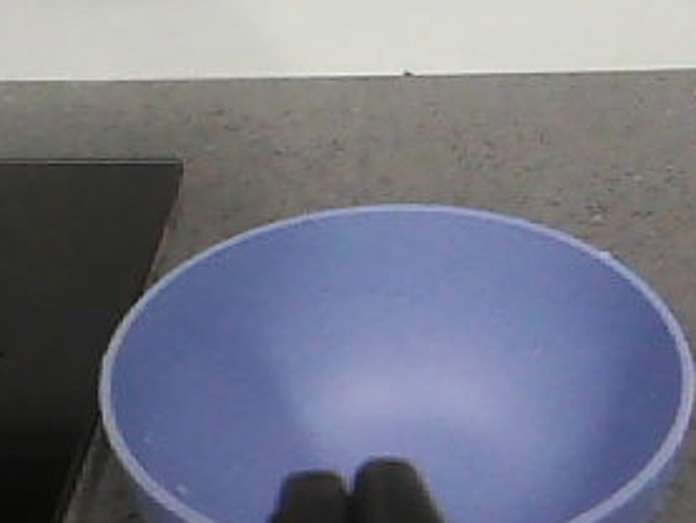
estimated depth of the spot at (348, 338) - 40 cm.
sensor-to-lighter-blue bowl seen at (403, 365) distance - 40 cm.
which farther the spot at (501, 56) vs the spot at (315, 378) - The spot at (501, 56).
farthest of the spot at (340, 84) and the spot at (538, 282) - The spot at (340, 84).
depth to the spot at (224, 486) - 36 cm.
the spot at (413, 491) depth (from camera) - 11 cm.
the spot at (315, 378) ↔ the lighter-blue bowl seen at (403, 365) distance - 3 cm.
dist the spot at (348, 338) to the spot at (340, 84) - 26 cm.
